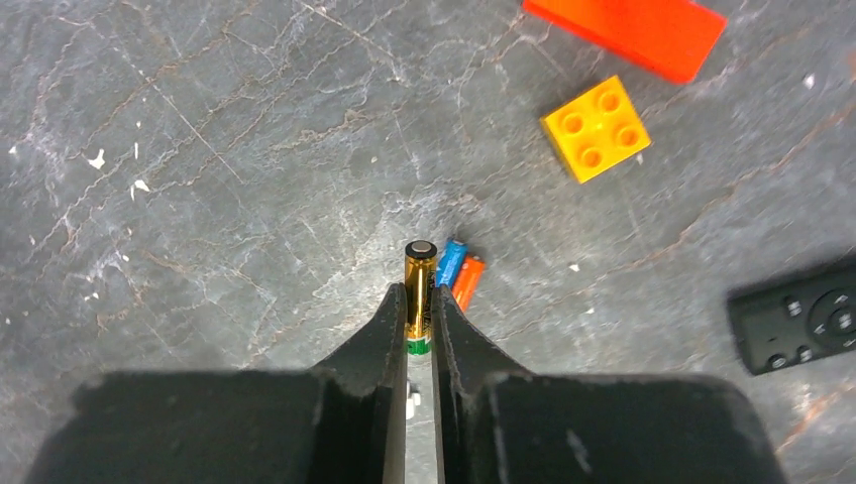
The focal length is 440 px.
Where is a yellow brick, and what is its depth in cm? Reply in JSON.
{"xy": [596, 130], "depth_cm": 17.5}
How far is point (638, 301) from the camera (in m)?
0.212
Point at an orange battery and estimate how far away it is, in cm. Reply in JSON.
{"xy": [473, 264], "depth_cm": 20.5}
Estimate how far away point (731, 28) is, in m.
0.180
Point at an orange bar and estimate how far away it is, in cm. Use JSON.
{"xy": [661, 32], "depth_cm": 17.0}
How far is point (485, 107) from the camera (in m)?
0.196
